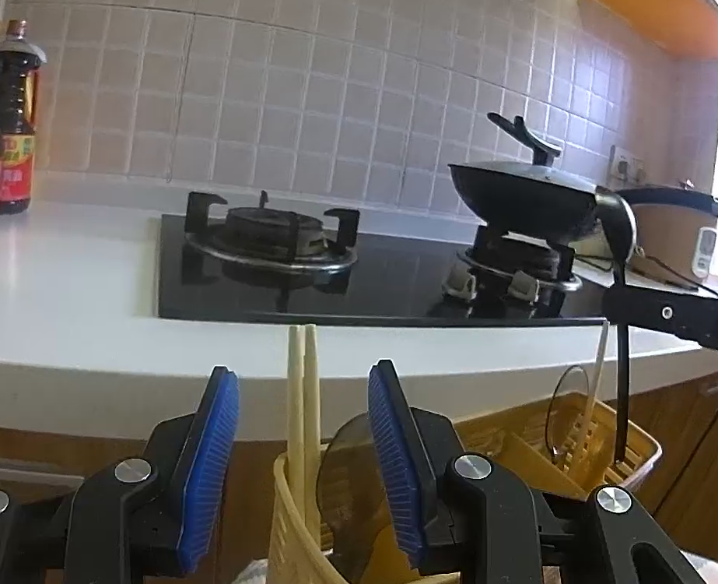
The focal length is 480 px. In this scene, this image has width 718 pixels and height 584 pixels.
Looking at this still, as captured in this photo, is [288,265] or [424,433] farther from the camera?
[288,265]

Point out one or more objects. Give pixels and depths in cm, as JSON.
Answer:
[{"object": "spoon", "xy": [618, 228], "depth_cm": 22.0}, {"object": "wok", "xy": [523, 197], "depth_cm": 65.6}, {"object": "black gas hob", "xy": [344, 267], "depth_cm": 57.9}, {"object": "dark translucent spatula", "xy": [352, 469], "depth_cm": 17.3}]

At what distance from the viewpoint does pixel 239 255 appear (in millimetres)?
526

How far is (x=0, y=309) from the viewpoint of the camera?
0.934ft

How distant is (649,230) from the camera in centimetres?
107.7

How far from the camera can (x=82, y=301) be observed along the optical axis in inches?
13.26

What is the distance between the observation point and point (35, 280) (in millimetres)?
354

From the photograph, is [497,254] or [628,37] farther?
[628,37]

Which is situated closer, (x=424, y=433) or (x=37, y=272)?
(x=424, y=433)

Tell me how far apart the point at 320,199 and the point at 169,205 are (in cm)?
28.4

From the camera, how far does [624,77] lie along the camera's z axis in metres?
1.112

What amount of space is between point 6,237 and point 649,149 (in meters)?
1.573

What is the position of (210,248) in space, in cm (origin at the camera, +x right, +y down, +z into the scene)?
(-17.1, -4.9, 53.2)

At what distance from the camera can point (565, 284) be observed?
0.703m

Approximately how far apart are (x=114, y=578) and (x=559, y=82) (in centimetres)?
124.4

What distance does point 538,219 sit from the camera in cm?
67.5

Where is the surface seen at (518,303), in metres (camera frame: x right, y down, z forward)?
(0.193, 0.015, 0.556)

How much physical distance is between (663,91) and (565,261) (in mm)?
996
